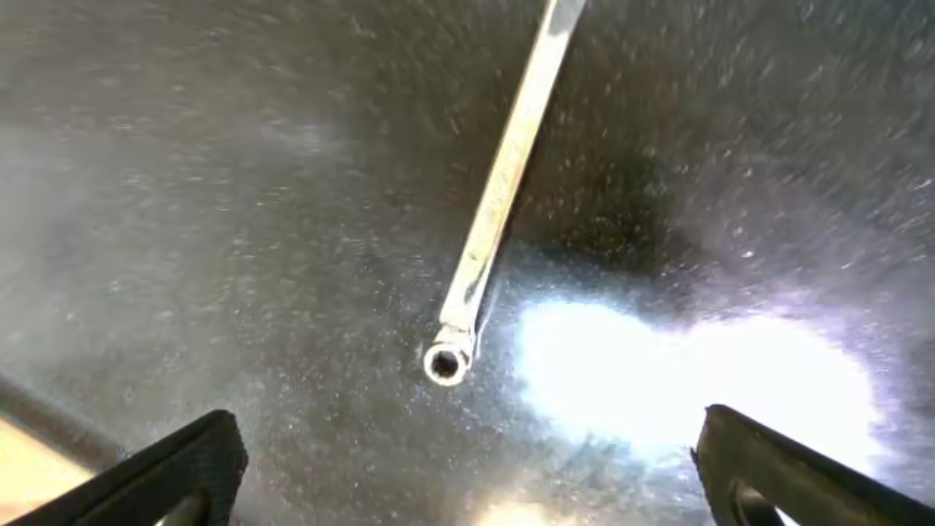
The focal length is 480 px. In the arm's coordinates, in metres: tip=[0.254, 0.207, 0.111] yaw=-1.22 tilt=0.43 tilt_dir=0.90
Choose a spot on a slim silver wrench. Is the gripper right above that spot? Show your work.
Slim silver wrench: pixel (497, 205)
Going straight down, the gripper lands at: (530, 332)
Error right in the image ~ -0.012 m
Error up in the image ~ 0.050 m
Image right, in the arm's axes = (cos(yaw), sin(yaw)) = (cos(-1.22), sin(-1.22)) = (0.344, -0.939)
Image up, in the arm's axes = (-sin(yaw), cos(yaw)) = (0.939, 0.344)
Move = error right * image right + error up * image up = -0.012 * (0.344, -0.939) + 0.050 * (0.939, 0.344) = (0.043, 0.028) m
New position = tip + move = (0.254, 0.207) + (0.043, 0.028) = (0.297, 0.235) m
Length of the move = sqrt(0.043**2 + 0.028**2) = 0.051 m
Lined up (within 0.02 m)? 0.051 >= 0.02, so no
